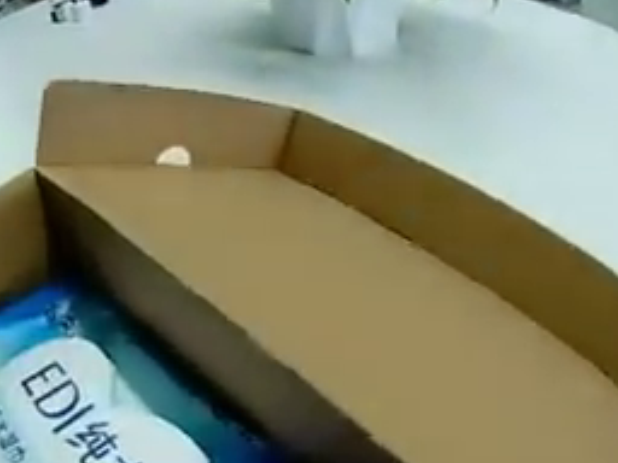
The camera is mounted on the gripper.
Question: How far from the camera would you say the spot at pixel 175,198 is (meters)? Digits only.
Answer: 0.194

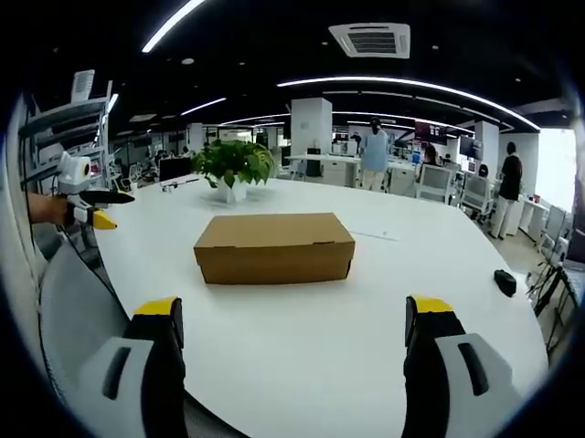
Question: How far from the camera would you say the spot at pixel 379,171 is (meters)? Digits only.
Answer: 2.559

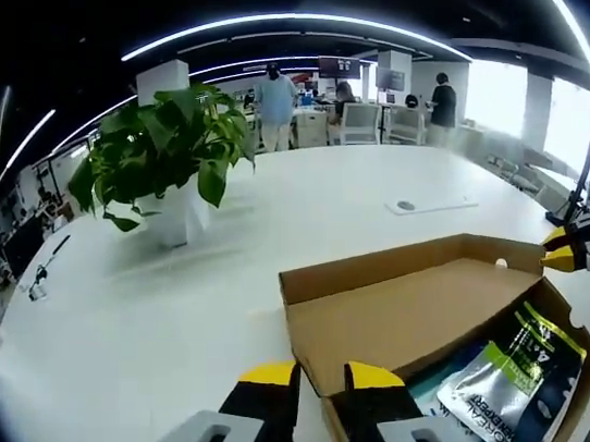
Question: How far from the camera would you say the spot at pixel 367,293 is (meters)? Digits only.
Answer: 0.248

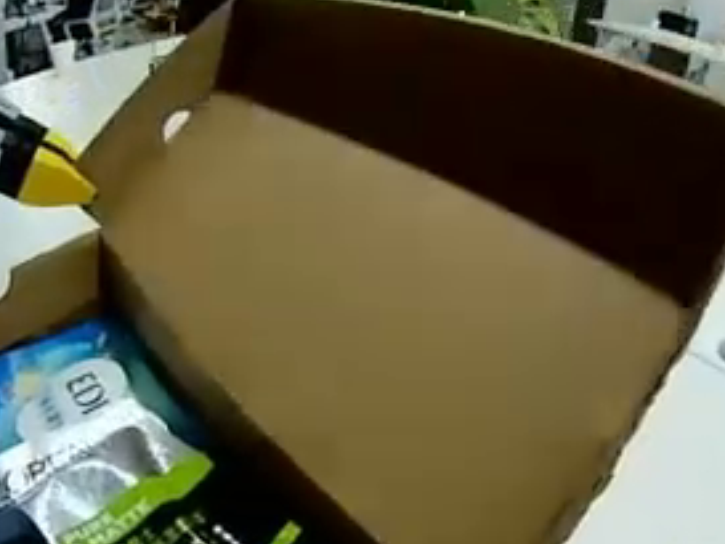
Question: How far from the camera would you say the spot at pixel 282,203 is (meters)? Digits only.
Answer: 0.251

